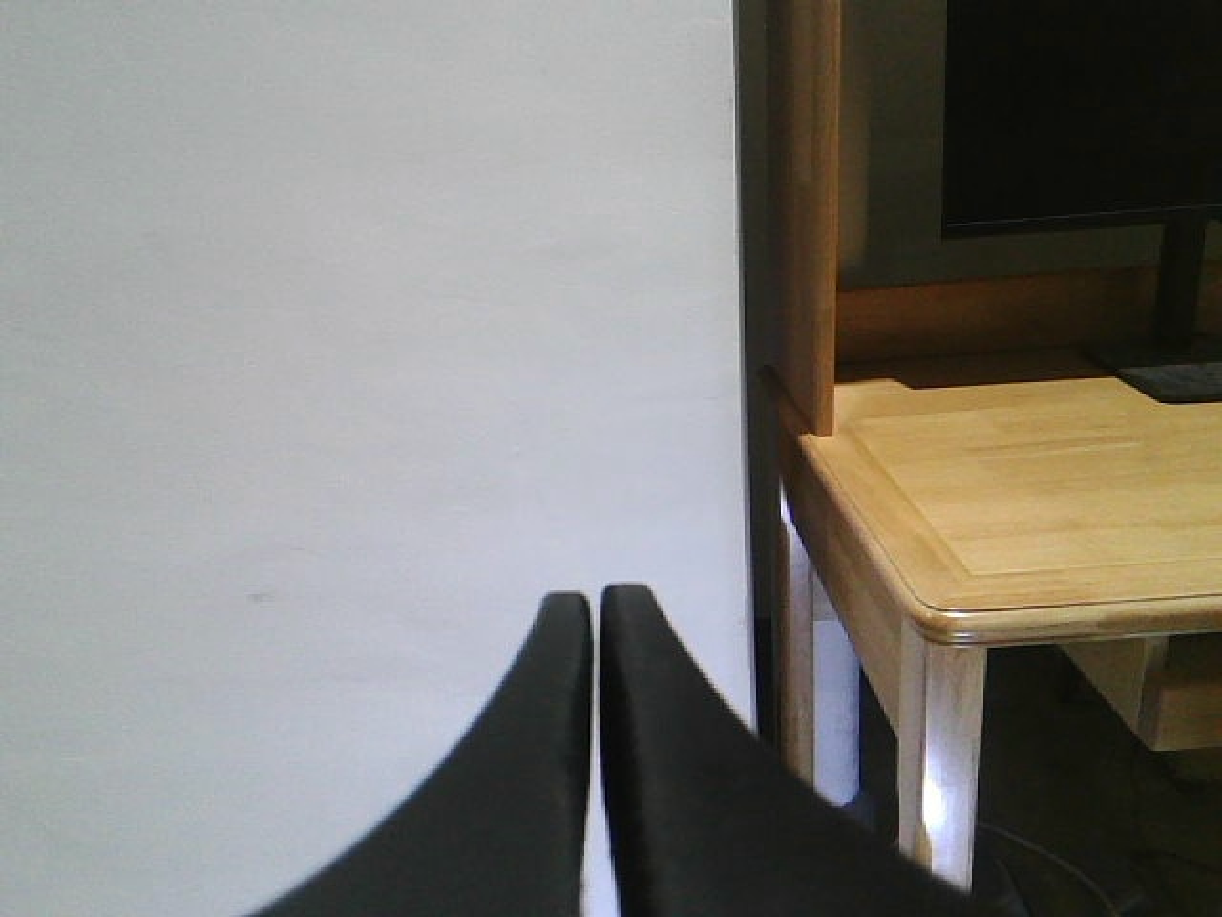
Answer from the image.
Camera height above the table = 32 cm.
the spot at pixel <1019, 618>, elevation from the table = 0 cm.
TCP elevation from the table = 25 cm.
